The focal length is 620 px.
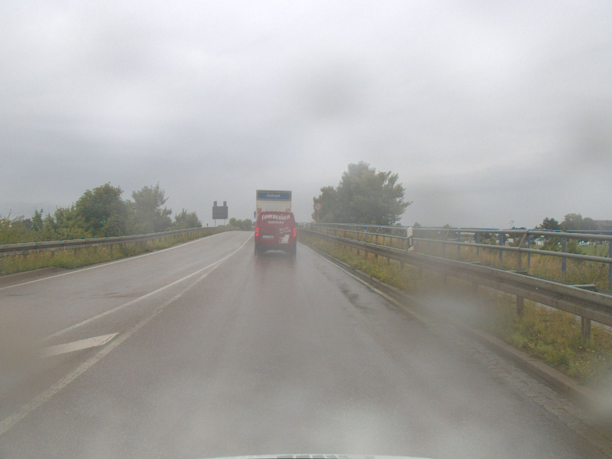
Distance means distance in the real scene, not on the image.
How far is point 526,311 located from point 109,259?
17.5m

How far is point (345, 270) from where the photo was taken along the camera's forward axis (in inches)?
788

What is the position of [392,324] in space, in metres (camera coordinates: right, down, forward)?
(1.31, 1.38, 9.41)

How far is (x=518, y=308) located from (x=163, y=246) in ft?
82.7

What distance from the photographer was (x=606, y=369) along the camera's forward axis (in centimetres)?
594

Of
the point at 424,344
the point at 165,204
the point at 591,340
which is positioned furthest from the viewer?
the point at 165,204

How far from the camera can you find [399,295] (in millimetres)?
13170

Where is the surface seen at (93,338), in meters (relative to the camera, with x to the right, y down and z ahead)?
(-2.78, 1.36, 8.03)

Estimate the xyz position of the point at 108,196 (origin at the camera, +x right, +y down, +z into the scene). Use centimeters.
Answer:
(-1337, -213, 4145)

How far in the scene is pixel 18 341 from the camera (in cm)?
801

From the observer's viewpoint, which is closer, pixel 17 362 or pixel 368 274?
pixel 17 362

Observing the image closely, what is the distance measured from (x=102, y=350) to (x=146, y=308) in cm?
346

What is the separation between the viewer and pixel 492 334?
26.8ft

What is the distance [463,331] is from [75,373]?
17.3 feet

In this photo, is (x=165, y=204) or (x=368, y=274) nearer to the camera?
(x=368, y=274)

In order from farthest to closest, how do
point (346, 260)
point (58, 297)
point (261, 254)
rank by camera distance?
point (261, 254), point (346, 260), point (58, 297)

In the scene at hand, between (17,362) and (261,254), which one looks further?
(261,254)

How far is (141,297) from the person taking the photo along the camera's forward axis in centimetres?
1236

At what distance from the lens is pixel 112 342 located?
25.8 feet

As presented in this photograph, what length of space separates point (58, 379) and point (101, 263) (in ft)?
55.0

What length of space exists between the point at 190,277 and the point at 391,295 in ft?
18.4

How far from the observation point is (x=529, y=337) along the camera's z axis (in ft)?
25.2

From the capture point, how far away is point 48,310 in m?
10.8
